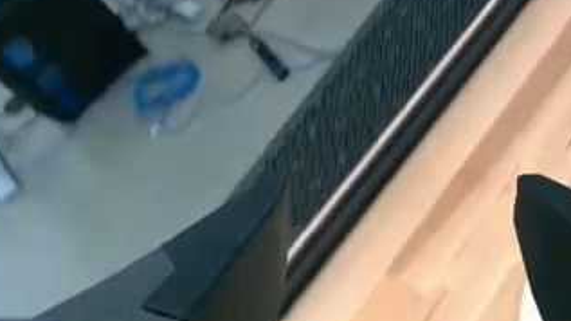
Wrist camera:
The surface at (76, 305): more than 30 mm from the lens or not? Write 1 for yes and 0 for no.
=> 1
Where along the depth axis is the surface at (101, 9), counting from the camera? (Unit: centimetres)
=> The surface at (101, 9) has a depth from the camera of 239.0 cm.
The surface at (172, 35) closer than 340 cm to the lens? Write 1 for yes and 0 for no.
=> 1
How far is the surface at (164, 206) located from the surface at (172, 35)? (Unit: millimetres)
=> The Euclidean distance from the surface at (164, 206) to the surface at (172, 35) measures 944 mm.
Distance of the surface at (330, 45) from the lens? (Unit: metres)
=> The distance between the lens and the surface at (330, 45) is 2.022 m.
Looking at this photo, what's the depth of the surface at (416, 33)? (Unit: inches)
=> From where the picture was taken, the surface at (416, 33) is about 38.0 in away.
